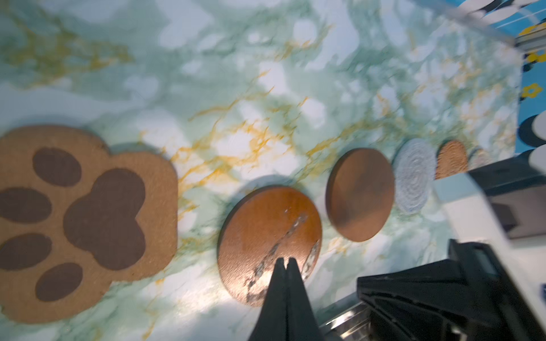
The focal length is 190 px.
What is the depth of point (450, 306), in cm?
12.5
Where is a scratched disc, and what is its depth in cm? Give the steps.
Position in the image: (272, 228)
Edge pixels: (219, 270), (317, 212)
Apparent span = sqrt((317 - 219)**2 + (270 - 212)**2) = 114 px
Physical span ~ 10.6 cm
Distance from the camera = focal length * physical span / apparent span = 190 * 10.6 / 114 = 17.7 cm
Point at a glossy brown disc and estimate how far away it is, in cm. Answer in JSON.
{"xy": [361, 181], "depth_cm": 23.0}
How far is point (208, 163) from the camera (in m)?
0.163
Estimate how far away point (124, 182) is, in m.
0.134
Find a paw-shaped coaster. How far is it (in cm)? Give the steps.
Position in the image: (88, 204)
Edge pixels: (88, 133), (88, 307)
Apparent span = 307 - 133 = 174 px
Physical span ~ 11.1 cm
Distance from the camera = focal length * physical span / apparent span = 190 * 11.1 / 174 = 12.1 cm
